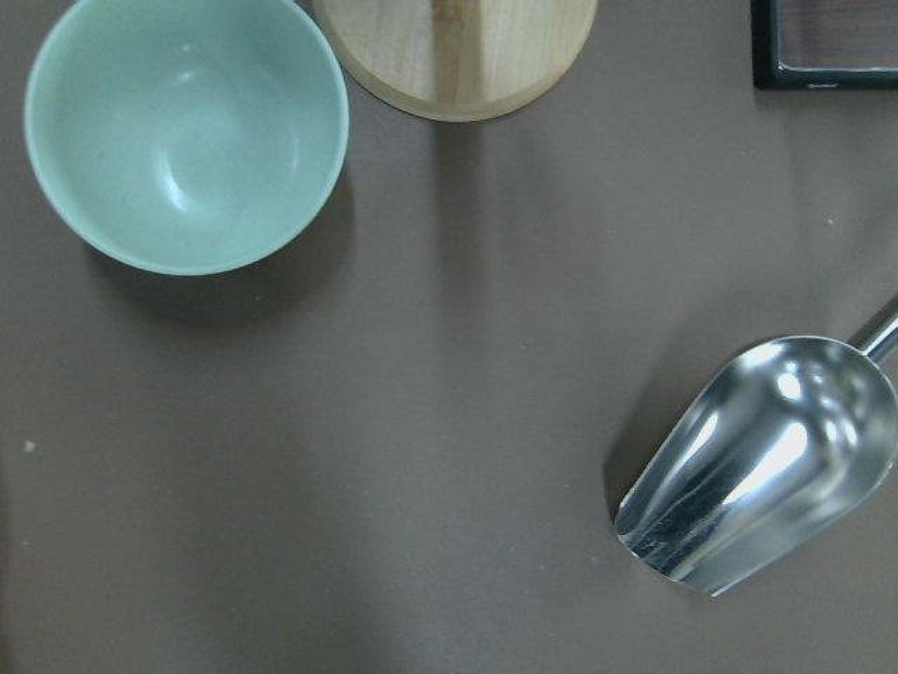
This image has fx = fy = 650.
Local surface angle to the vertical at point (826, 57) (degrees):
84°
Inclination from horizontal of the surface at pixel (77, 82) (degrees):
66°
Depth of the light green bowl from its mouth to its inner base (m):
0.05 m
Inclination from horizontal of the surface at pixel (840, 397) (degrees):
50°
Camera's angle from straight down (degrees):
5°
